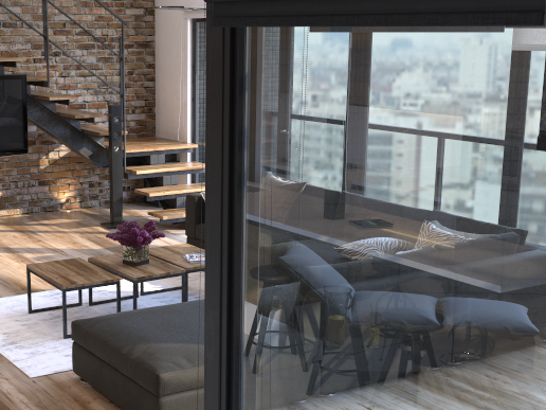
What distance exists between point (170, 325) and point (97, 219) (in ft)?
16.0

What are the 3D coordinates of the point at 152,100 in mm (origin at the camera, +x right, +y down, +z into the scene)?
(-1355, -1179, 10559)

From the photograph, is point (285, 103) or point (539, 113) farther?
point (285, 103)

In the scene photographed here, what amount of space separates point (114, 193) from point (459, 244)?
719cm

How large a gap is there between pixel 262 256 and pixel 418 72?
88 centimetres

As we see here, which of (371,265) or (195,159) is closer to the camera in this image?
(371,265)

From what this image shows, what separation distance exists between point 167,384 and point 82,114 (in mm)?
5208

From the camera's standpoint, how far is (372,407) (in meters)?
2.64

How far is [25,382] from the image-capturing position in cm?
510

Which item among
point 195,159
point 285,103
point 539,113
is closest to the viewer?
point 539,113

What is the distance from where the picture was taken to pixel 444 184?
235 centimetres

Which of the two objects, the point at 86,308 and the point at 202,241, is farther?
the point at 202,241

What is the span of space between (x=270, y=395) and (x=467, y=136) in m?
1.18

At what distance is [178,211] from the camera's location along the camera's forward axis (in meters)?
9.19

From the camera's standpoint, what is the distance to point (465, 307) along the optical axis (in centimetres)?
234

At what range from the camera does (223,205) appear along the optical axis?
310 cm

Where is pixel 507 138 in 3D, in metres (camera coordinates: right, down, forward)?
(0.53, -0.15, 2.19)

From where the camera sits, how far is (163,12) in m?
10.3

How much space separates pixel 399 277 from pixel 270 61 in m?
0.80

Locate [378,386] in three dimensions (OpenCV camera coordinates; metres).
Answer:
(0.29, 0.50, 2.61)

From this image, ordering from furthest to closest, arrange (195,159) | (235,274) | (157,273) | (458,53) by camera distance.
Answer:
(195,159) > (157,273) > (235,274) > (458,53)

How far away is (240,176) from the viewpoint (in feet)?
10.0

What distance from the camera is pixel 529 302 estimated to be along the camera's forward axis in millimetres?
2178
